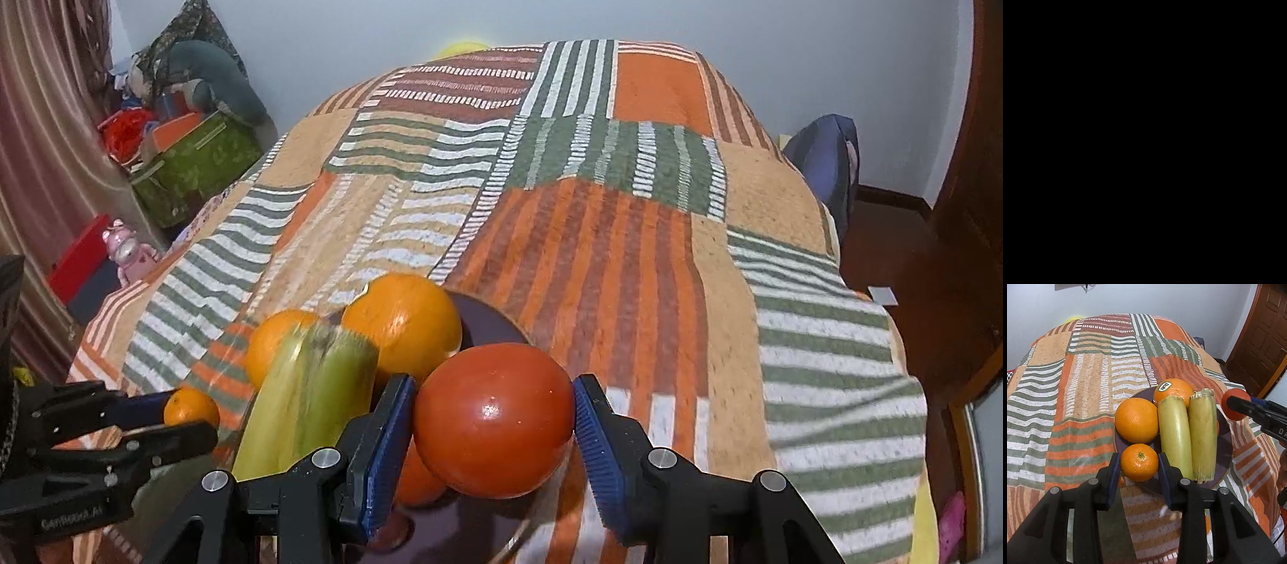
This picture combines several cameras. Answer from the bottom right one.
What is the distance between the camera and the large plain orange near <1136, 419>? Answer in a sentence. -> The depth of the large plain orange near <1136, 419> is 15.6 centimeters.
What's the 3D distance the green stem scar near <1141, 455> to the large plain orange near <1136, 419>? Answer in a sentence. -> The direct distance between the green stem scar near <1141, 455> and the large plain orange near <1136, 419> works out to 6.1 centimeters.
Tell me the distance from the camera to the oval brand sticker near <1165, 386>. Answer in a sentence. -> From where the picture was taken, the oval brand sticker near <1165, 386> is about 18.6 centimeters away.
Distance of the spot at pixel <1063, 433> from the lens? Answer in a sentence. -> The distance from the camera to the spot at pixel <1063, 433> is 17.5 centimeters.
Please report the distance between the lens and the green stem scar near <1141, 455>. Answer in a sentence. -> The image puts the green stem scar near <1141, 455> at a depth of 10.4 centimeters.
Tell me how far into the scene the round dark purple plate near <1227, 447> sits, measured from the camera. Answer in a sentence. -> From the lens, the round dark purple plate near <1227, 447> is about 18.6 centimeters away.
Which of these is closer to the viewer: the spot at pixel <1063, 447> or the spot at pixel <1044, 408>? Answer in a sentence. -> For the spot at pixel <1063, 447> versus the spot at pixel <1044, 408>, closer to the camera is the spot at pixel <1063, 447>.
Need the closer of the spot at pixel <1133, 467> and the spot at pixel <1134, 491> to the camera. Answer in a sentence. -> Weighing the spot at pixel <1133, 467> against the spot at pixel <1134, 491> for camera distance, the nearer is the spot at pixel <1133, 467>.
